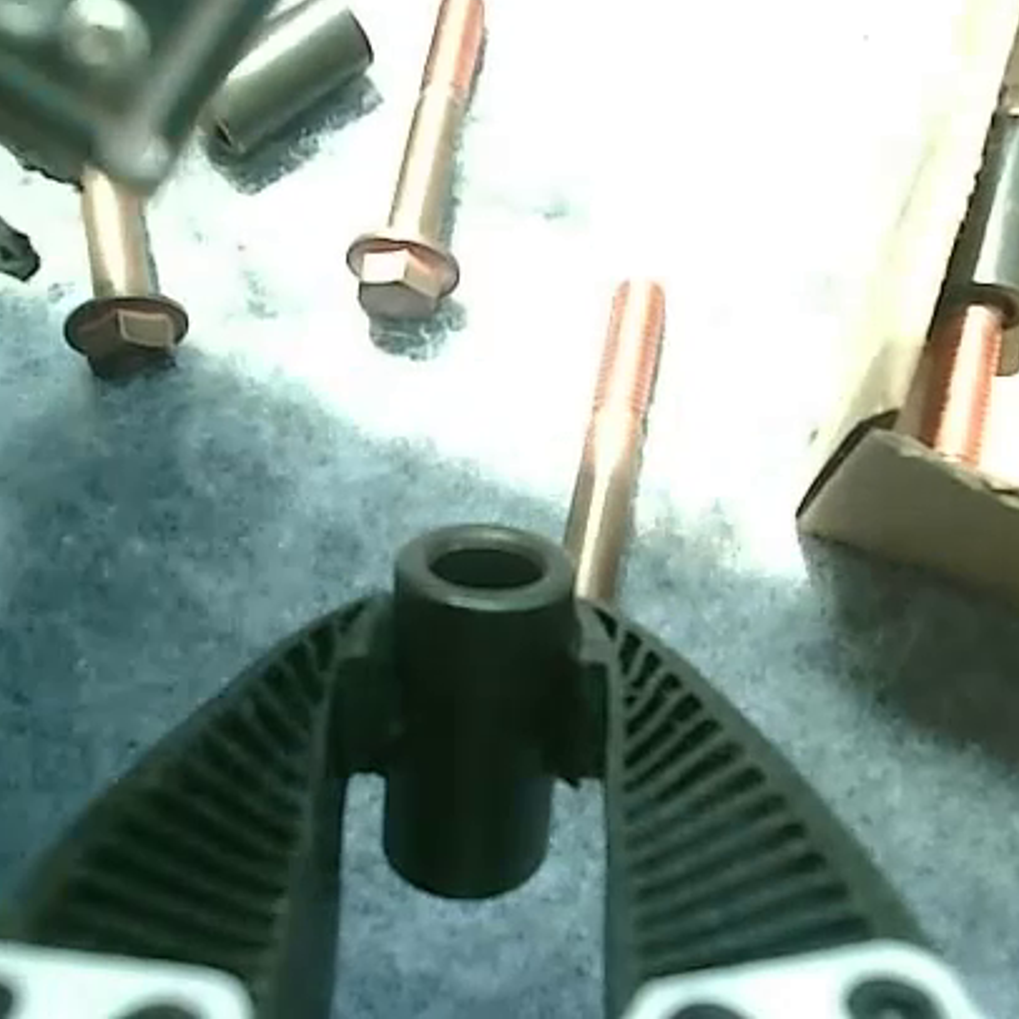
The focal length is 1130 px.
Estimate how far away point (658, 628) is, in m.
0.185
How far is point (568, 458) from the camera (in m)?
0.196
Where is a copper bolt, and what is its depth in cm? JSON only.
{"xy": [613, 453], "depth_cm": 18.9}
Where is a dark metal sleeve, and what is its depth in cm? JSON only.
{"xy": [312, 51], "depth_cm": 21.3}
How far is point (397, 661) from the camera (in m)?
0.116
